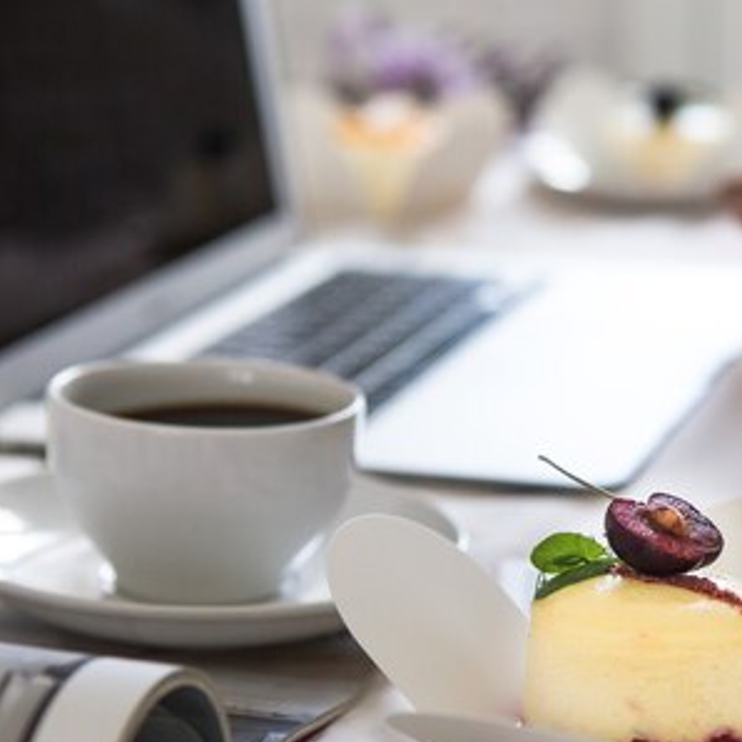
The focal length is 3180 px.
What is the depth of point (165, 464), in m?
0.885
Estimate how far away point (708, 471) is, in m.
1.133
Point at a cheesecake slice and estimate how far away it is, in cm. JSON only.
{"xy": [663, 668], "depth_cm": 78.7}
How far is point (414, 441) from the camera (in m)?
1.113
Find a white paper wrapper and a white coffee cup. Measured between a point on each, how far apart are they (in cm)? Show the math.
White paper wrapper: pixel (489, 651), depth ~ 83.2 cm
White coffee cup: pixel (202, 469), depth ~ 88.6 cm
Offset in the image plane ~ 9.5 cm
Depth offset = 88.6 - 83.2 = 5.4 cm
Straight-line distance = sqrt(offset in the image plane**2 + depth offset**2) = sqrt(9.5**2 + 5.4**2) = 10.9 cm
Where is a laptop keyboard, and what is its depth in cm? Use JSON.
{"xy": [372, 327], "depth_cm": 128.3}
